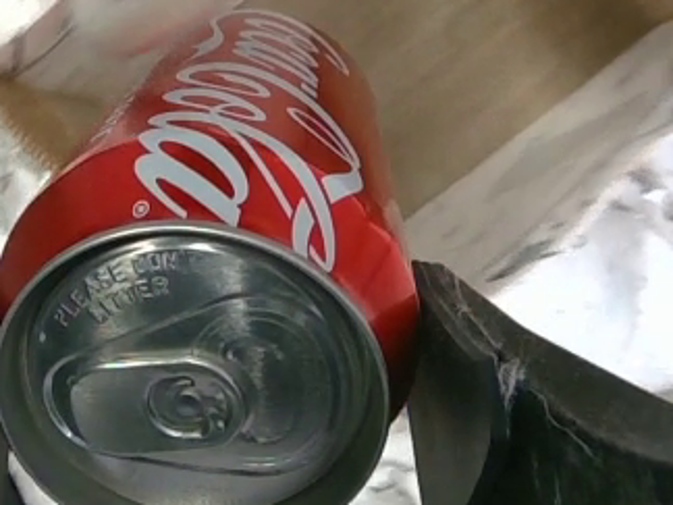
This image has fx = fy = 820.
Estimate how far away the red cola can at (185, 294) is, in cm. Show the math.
Real size: about 5.6 cm
Edges: (1, 337), (402, 245)
Size in pixels = sqrt((402 - 1)^2 + (337 - 245)^2) = 411 px
Depth = focal length * real size / size in pixels = 820 * 5.6 / 411 = 11.2 cm
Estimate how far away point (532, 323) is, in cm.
35.0
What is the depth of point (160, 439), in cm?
11.2
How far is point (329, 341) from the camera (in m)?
0.106
